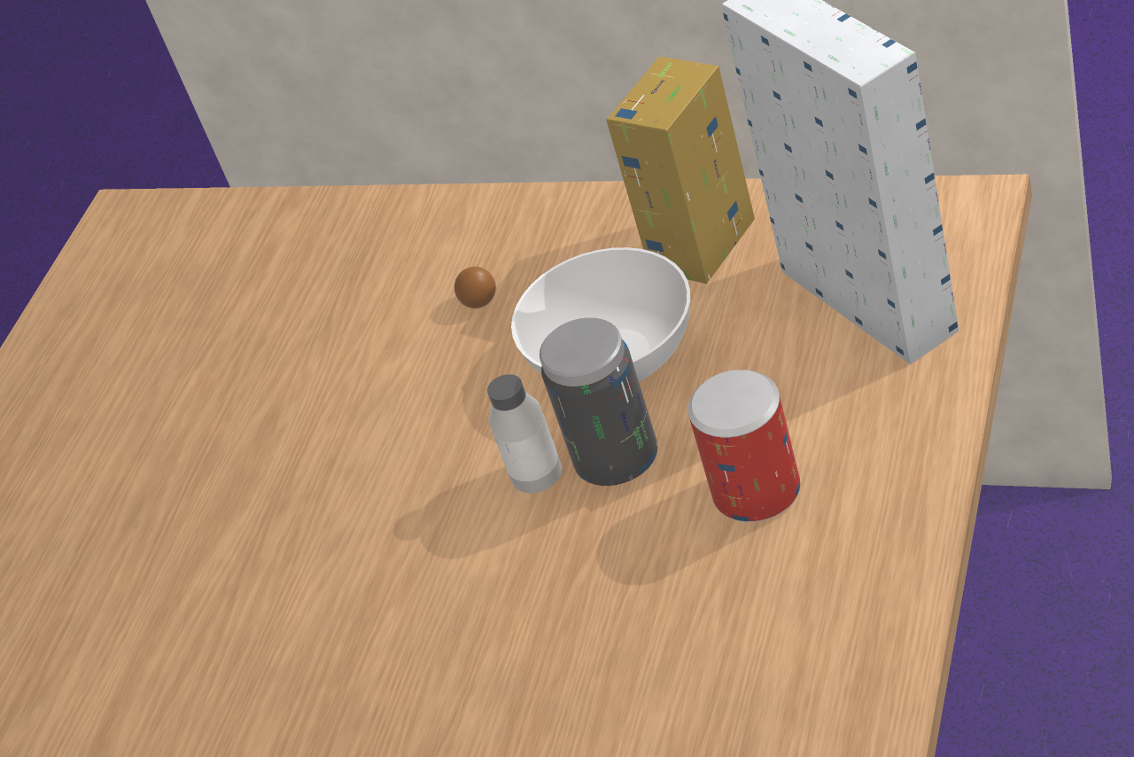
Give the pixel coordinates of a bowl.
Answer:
(613, 296)

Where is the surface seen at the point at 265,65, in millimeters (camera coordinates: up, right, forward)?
(363, -350, 2404)

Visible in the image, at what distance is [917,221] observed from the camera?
1.697m

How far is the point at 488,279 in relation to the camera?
77.02 inches

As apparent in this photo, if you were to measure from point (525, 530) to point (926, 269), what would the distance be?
0.401 meters

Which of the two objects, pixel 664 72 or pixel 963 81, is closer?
pixel 664 72

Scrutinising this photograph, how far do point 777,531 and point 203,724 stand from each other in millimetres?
492

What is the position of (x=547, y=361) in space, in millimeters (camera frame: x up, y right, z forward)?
(14, -16, 1694)

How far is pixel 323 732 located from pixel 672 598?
0.298 meters

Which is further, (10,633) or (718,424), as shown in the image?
(10,633)

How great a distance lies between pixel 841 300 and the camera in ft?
6.013

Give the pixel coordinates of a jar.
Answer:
[598, 401]

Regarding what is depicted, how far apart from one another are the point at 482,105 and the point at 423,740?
0.949 m

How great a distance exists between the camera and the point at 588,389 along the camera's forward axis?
1.685 metres

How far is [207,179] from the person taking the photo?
3.490 m

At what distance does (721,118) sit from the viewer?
1876 millimetres

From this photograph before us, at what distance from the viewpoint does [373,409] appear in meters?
1.911

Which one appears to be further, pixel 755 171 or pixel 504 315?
pixel 755 171

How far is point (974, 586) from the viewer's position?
2486 mm
